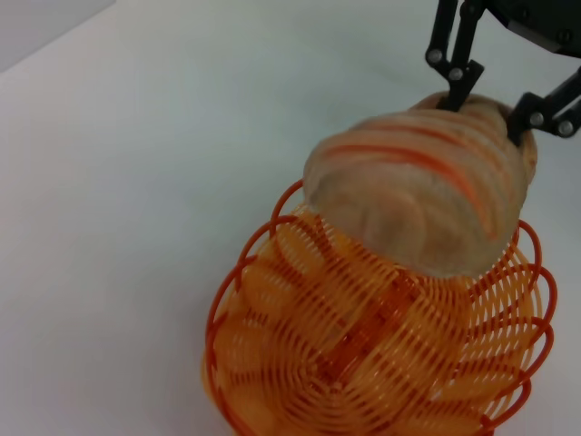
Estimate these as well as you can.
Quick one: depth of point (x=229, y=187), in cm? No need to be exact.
33 centimeters or so.
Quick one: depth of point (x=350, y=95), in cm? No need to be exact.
The camera is 40 centimeters from point (x=350, y=95).
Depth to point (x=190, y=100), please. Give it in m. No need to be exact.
The depth is 0.37 meters.
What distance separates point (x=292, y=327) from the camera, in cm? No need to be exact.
I'd estimate 26 centimeters.
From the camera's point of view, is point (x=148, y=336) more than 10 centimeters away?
Yes
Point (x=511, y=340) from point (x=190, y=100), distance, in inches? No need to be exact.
Somewhere around 10 inches.
